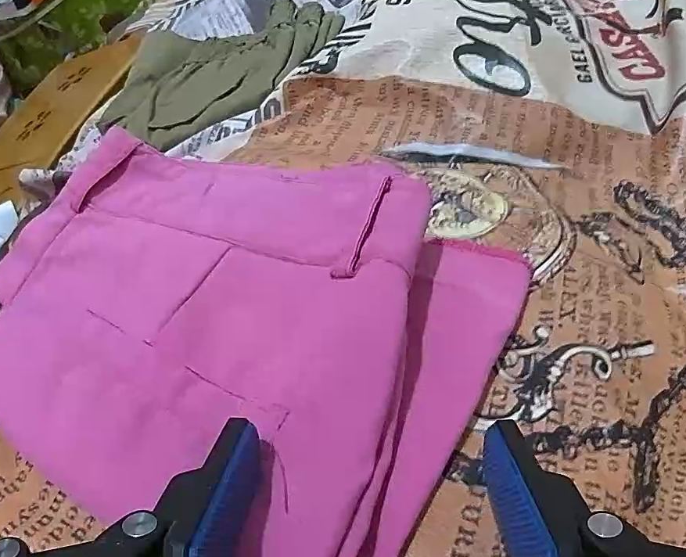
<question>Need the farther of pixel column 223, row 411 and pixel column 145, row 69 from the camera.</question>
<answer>pixel column 145, row 69</answer>
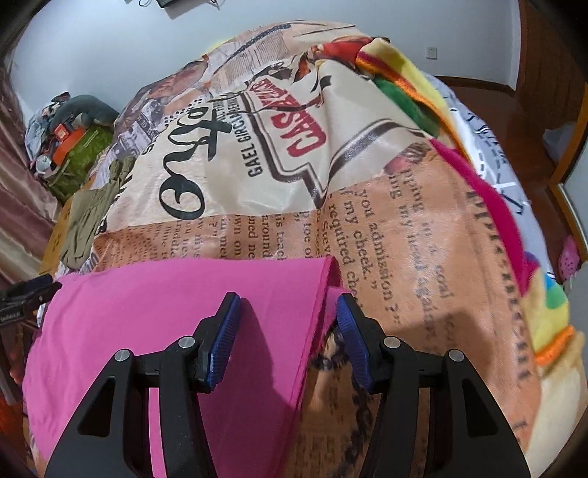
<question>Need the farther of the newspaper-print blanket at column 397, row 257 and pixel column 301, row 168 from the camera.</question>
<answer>pixel column 301, row 168</answer>
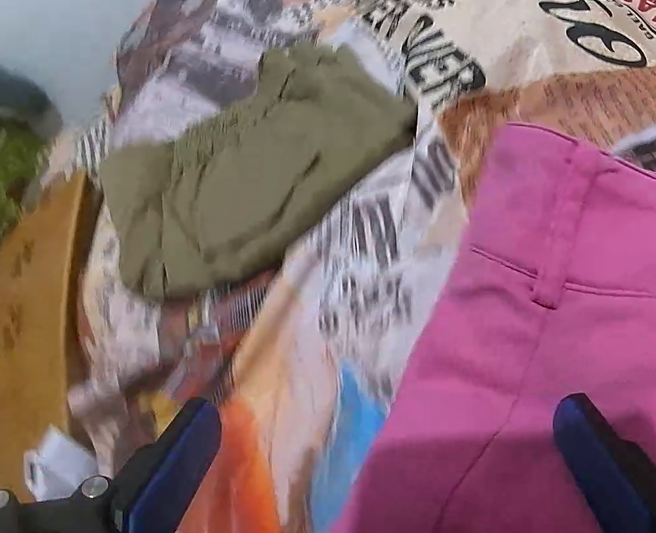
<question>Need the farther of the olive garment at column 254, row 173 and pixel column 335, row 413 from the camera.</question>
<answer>the olive garment at column 254, row 173</answer>
